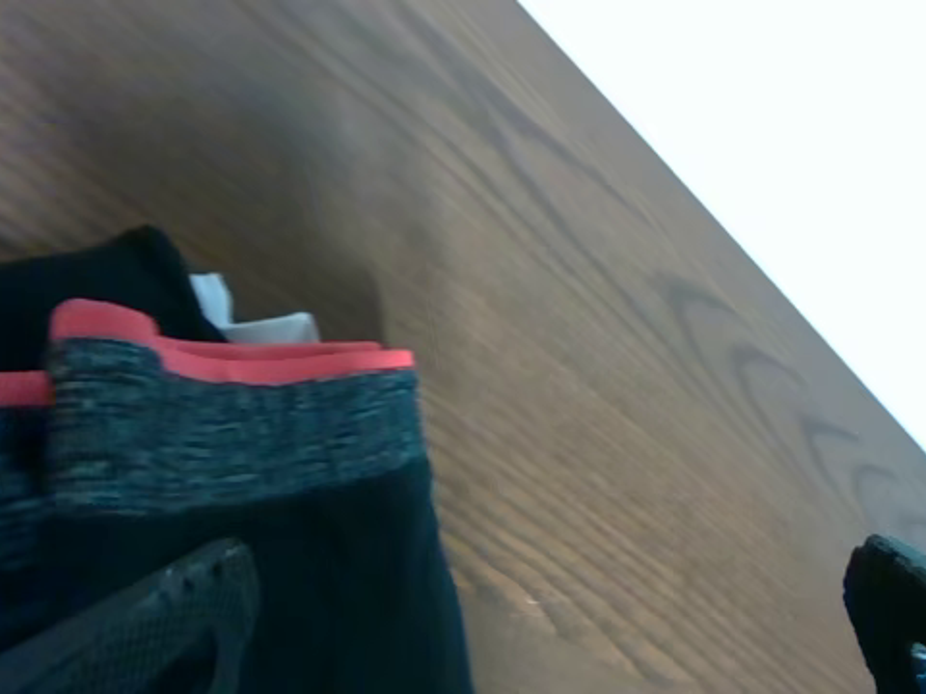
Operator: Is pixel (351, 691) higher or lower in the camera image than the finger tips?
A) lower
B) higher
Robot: A) lower
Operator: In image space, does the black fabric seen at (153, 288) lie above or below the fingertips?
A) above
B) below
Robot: A) above
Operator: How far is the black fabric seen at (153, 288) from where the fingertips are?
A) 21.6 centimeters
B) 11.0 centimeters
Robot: A) 21.6 centimeters
